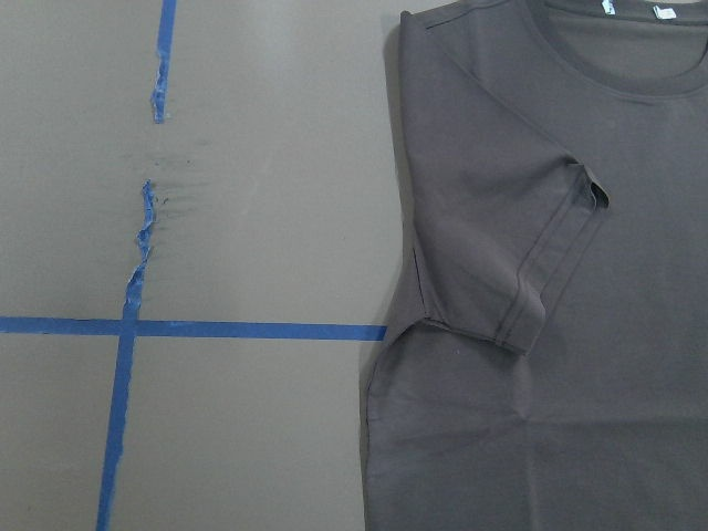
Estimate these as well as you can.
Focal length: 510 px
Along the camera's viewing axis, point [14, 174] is 337 mm out.
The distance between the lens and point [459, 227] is 369 mm.
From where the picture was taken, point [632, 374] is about 354 mm away.
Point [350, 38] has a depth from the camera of 401 mm.
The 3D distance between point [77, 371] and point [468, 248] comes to 264 mm.
